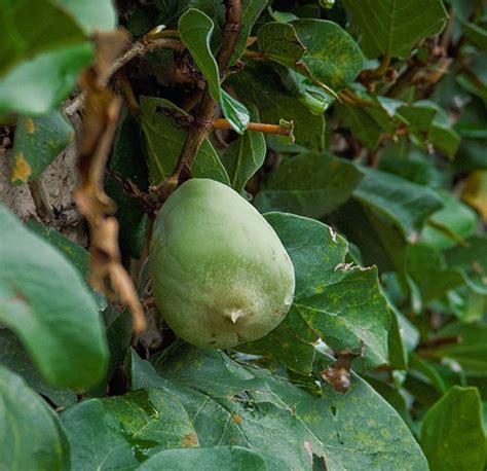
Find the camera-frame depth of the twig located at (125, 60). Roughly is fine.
19 inches

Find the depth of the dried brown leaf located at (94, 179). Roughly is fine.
14 inches

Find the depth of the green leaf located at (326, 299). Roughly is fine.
20 inches

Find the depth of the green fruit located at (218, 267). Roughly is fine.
17 inches

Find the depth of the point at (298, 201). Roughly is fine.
26 inches

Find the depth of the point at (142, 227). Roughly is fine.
20 inches

